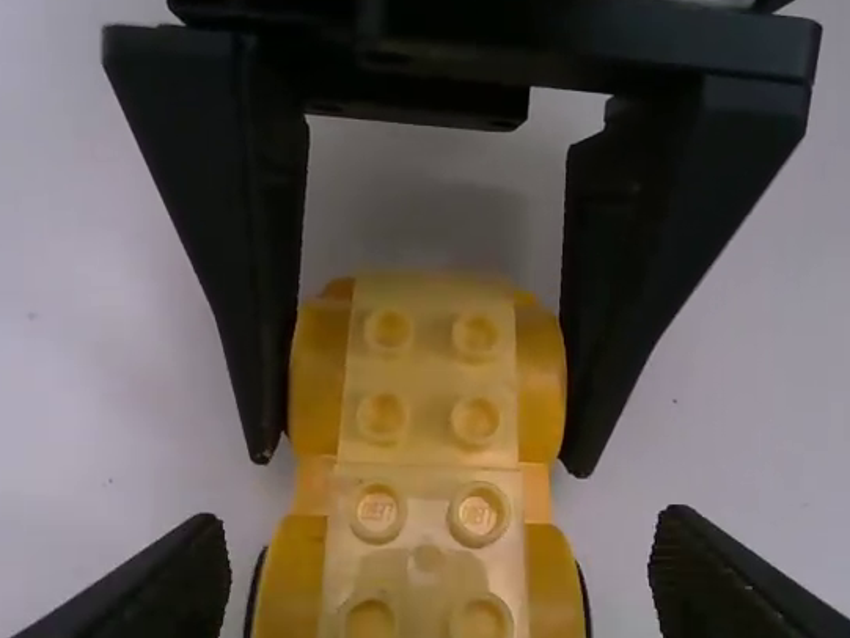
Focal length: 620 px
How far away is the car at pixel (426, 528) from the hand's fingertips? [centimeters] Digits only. 0.5
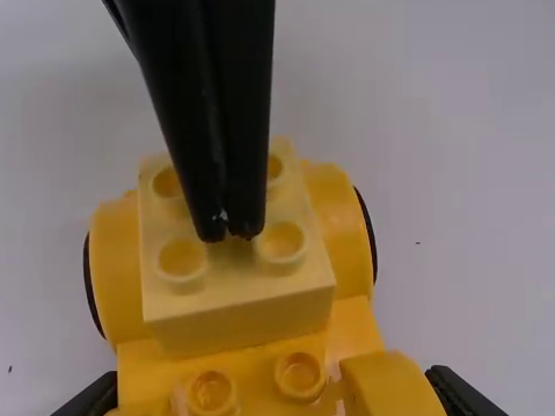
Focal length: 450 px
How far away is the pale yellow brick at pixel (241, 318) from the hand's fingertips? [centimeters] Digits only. 2.5
